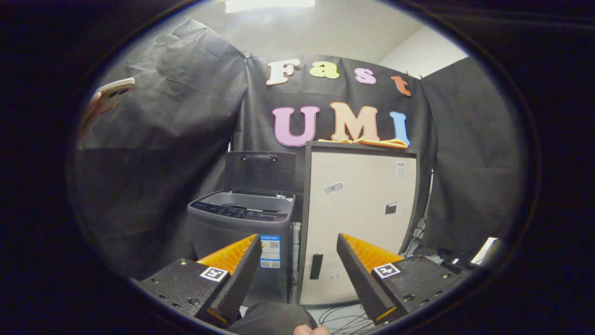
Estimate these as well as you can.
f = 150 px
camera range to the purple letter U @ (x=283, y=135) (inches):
36.3
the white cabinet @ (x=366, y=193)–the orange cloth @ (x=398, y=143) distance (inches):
8.0
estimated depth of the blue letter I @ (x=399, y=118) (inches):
34.0
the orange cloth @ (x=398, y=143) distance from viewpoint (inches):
15.3
